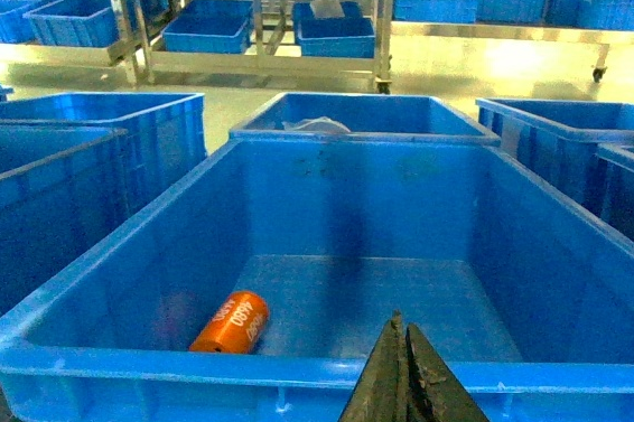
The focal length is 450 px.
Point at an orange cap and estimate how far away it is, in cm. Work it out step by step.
Position in the image: (229, 324)
Endpoints: (214, 315), (254, 346)
Span in the image = √((254 − 214)² + (346 − 315)²) = 51 px
Real span ≈ 4.5 cm
Distance from the camera = focal length × real span ÷ span in the image = 450 × 4.5 ÷ 51 = 39.7 cm
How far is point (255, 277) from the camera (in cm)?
53.8
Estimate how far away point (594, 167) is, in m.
0.579
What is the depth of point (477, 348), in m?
0.437
